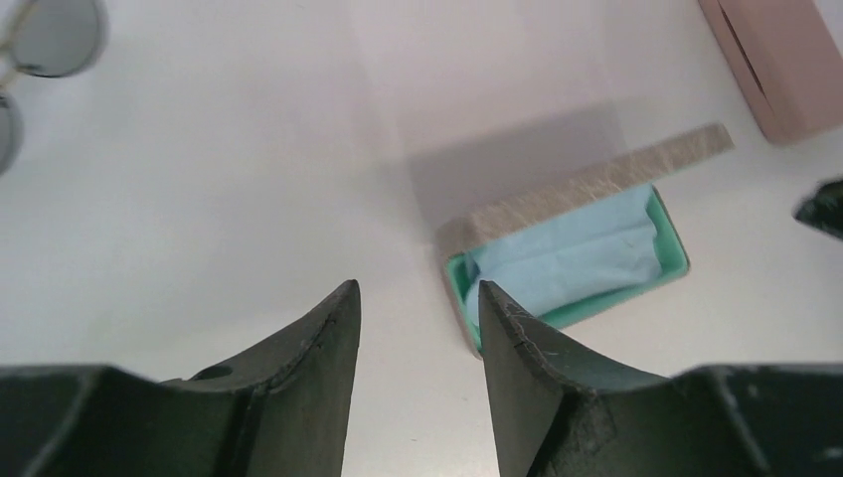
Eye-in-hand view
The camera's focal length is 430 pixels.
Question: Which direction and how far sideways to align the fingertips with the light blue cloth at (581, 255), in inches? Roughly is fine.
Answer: 4 to the right

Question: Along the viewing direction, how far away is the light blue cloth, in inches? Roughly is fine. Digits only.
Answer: 11

